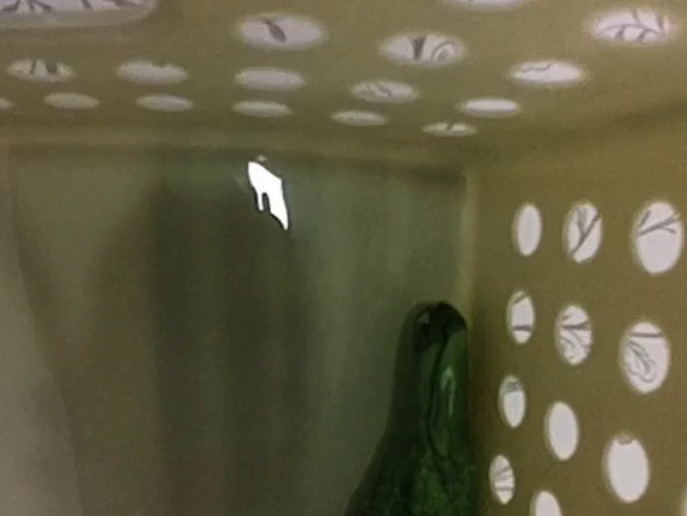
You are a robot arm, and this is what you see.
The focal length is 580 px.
[request] Give me the range from the camera to the spot at (x=643, y=417). (Unit: centimeters) Digits only.
[reply] 6.4
[request] Depth of the spot at (x=132, y=143) from the viewer? (Unit: centimeters) Digits only.
[reply] 10.2
[request] the depth at the spot at (x=47, y=220)? (Unit: centimeters) Digits only.
[reply] 10.0
